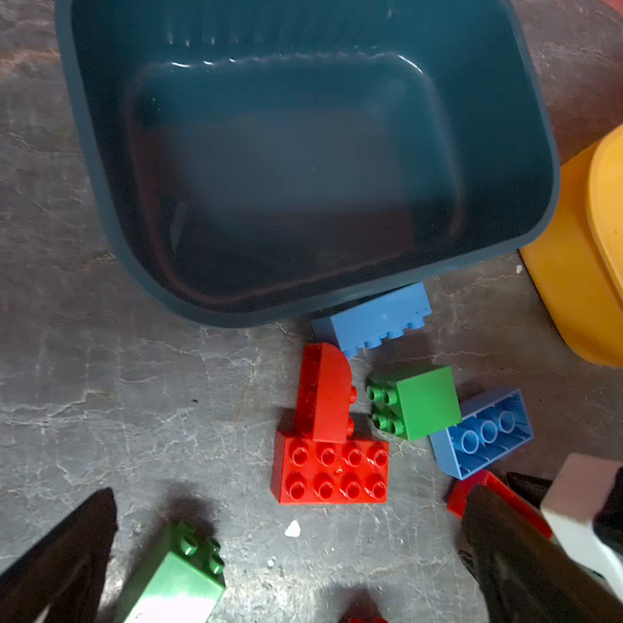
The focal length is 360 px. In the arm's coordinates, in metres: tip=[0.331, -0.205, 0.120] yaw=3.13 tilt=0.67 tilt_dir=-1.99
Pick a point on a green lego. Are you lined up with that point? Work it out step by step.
Green lego: at (415, 398)
Spot straight below the gripper: (226, 431)
Gap right in the picture ≈ 0.101 m
Gap up in the picture ≈ 0.016 m
Picture right, in the arm's axes = (cos(yaw), sin(yaw)) = (cos(3.13), sin(3.13)) = (-1.000, 0.012)
Picture up, in the arm's axes = (-sin(yaw), cos(yaw)) = (-0.012, -1.000)
Move = gap right × picture right + gap up × picture up = 0.101 × (-1.000, 0.012) + 0.016 × (-0.012, -1.000) = (-0.101, -0.015) m
New position = tip + move = (0.331, -0.205) + (-0.101, -0.015) = (0.230, -0.220) m
Distance to move = √((-0.101)² + (-0.015)²) = 0.102 m
Lined up (within 0.02 m)? 0.102 ≥ 0.02, so no
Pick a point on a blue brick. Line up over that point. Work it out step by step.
Blue brick: at (470, 444)
Spot straight below the gripper: (226, 431)
Gap right in the picture ≈ 0.150 m
Gap up in the picture ≈ -0.014 m
Picture right, in the arm's axes = (cos(yaw), sin(yaw)) = (cos(3.13), sin(3.13)) = (-1.000, 0.012)
Picture up, in the arm's axes = (-sin(yaw), cos(yaw)) = (-0.012, -1.000)
Move = gap right × picture right + gap up × picture up = 0.150 × (-1.000, 0.012) + (-0.014) × (-0.012, -1.000) = (-0.150, 0.016) m
New position = tip + move = (0.331, -0.205) + (-0.150, 0.016) = (0.181, -0.189) m
Distance to move = √((-0.150)² + 0.016²) = 0.151 m
Lined up before the move (within 0.02 m)? 0.151 ≥ 0.02, so no
